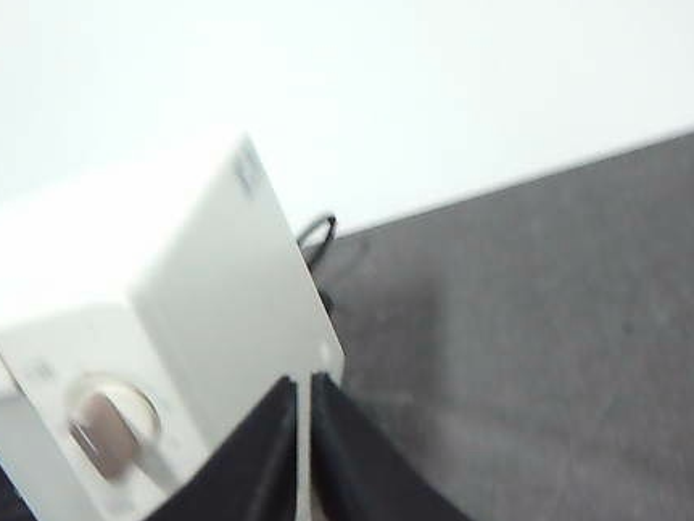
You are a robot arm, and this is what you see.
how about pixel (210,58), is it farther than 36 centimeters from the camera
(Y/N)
Y
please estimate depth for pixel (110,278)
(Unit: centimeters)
about 28 centimeters
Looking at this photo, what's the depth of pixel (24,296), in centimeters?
about 30 centimeters
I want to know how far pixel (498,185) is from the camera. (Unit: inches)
about 30 inches
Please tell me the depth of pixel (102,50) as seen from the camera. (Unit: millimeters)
about 713 millimeters
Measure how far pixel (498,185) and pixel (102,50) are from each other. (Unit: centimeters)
about 43 centimeters
